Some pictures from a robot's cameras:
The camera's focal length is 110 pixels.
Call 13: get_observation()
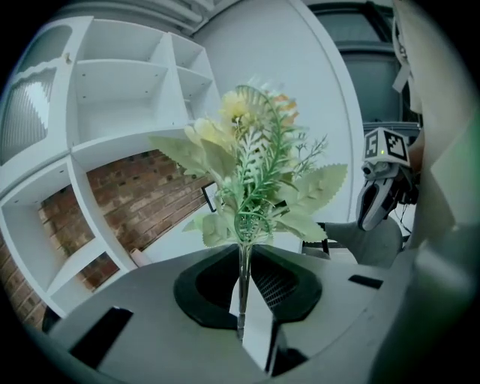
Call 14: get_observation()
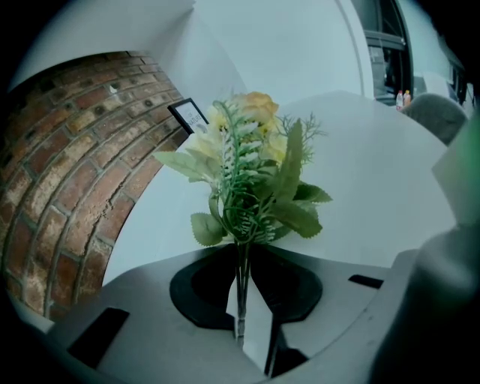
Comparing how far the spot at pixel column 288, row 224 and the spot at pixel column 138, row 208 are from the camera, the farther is the spot at pixel column 138, row 208.
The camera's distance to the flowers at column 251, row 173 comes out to 3.5 inches.
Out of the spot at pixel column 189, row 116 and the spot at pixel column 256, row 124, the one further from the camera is the spot at pixel column 189, row 116.
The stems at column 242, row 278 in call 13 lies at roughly 3.7 inches from the camera.
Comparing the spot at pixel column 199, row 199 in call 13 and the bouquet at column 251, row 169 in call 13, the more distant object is the spot at pixel column 199, row 199 in call 13.
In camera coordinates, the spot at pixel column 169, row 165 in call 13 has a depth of 24.1 inches.
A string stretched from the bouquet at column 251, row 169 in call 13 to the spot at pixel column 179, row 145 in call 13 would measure 2.5 inches.
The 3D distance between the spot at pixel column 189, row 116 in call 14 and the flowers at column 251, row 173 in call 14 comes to 16.1 inches.
